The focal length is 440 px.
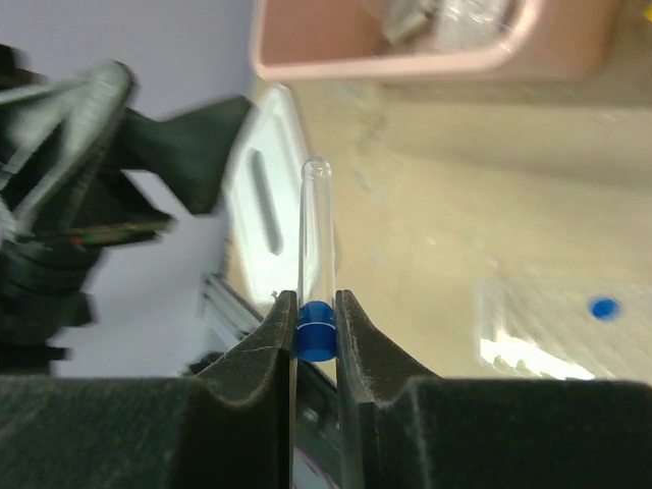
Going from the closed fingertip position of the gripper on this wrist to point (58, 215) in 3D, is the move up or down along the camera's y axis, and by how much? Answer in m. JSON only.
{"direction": "up", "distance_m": 0.031}

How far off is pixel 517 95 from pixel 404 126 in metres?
0.12

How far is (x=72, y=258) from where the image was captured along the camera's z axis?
0.25 m

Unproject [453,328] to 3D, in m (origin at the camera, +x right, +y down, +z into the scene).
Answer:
(0.123, 0.081, 0.427)

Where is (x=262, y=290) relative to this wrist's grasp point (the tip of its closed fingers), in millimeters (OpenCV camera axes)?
(-93, 52, 518)

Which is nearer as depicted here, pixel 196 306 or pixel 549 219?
pixel 549 219

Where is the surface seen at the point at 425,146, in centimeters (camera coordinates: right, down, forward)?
(9.9, -9.8, 44.4)

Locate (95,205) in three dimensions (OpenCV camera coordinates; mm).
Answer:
(-120, -20, 228)

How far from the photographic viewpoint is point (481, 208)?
40.1cm

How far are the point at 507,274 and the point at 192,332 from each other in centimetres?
68.6

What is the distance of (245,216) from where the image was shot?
705mm

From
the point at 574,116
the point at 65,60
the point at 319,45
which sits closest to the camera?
the point at 574,116

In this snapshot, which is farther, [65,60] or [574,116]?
[65,60]

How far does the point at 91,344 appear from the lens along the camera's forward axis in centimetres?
76.4

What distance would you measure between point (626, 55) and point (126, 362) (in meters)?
0.85

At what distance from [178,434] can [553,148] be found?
1.256 ft

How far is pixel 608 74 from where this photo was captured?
1.050 ft

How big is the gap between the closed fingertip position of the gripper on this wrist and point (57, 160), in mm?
129

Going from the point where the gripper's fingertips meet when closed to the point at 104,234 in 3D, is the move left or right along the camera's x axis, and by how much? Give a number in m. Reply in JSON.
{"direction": "left", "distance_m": 0.115}

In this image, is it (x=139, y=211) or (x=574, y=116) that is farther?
(x=574, y=116)

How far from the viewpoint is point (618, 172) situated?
0.32 metres

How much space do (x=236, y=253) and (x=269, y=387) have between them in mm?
701

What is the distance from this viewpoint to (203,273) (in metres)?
0.86

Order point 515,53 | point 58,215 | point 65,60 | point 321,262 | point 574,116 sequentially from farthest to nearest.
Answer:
point 65,60, point 574,116, point 515,53, point 58,215, point 321,262

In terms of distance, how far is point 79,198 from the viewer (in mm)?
205

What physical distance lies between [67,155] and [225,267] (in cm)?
64.0

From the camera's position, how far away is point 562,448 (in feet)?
0.10
